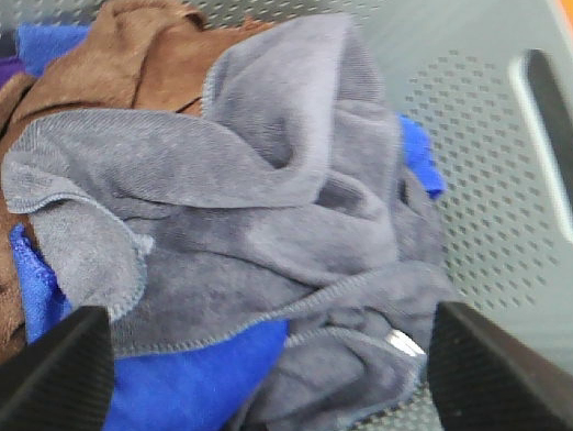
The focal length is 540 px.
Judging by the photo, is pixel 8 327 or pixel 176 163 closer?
pixel 8 327

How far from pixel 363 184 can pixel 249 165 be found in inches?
3.96

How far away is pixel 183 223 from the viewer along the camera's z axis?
282mm

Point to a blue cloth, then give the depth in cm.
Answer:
(186, 390), 25.7 cm

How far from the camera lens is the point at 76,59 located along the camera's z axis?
0.891 feet

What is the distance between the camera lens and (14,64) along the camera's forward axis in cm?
30.9

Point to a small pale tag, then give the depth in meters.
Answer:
[404, 343], 0.329 meters

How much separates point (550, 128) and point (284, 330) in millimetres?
197

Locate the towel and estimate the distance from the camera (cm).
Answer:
(251, 213), 27.1 cm

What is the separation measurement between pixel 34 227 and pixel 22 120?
0.07 metres

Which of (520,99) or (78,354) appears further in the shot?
(520,99)

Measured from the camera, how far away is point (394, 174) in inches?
13.38

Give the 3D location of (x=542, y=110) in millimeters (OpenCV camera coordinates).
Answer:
(153, -63, 330)

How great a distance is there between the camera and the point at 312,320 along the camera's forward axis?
1.000 ft

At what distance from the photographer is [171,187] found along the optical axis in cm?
26.5

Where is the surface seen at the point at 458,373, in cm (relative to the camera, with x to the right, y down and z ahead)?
(3.3, 3.1, 10.8)

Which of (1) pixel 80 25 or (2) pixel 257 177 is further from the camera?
(1) pixel 80 25

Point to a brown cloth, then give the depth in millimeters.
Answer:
(109, 59), 275 millimeters

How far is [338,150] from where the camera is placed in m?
0.33

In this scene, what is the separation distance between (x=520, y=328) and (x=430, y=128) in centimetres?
14.7

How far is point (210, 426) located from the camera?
0.27 metres
